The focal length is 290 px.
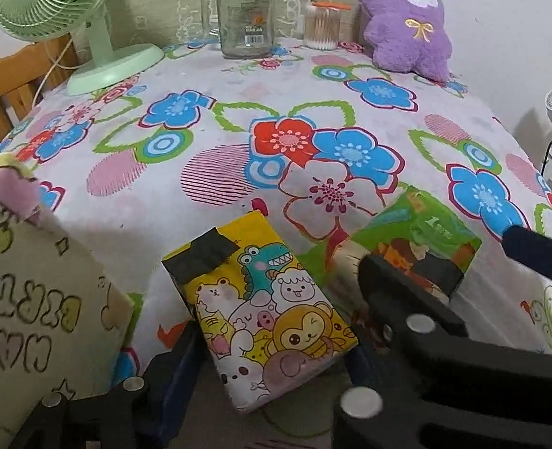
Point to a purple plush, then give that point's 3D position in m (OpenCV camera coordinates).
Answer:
(406, 24), at (0.176, -0.279, 0.304)

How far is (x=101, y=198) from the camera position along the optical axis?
182 mm

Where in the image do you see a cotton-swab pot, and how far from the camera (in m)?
(322, 24), 0.363 m

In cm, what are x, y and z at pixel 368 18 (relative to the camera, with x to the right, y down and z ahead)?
(13.9, -31.5, 34.9)

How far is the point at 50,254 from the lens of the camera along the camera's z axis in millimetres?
70

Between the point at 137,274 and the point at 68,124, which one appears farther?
the point at 68,124

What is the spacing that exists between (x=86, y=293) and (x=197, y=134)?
170mm

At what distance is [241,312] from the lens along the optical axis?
0.102 metres

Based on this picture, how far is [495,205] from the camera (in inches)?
7.10

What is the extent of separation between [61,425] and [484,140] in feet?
1.201

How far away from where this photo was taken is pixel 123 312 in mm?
115

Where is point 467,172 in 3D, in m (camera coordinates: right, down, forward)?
(0.158, -0.047, 0.204)

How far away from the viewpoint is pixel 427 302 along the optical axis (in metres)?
0.071

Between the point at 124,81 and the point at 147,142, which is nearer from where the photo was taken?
the point at 147,142

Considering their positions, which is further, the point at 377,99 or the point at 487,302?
the point at 377,99

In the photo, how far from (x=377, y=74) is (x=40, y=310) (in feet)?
1.320

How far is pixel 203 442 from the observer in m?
0.092

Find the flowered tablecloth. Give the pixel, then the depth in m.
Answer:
[222,148], 0.213 m

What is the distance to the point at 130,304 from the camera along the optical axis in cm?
12.4

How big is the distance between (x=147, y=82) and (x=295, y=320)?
0.358 meters
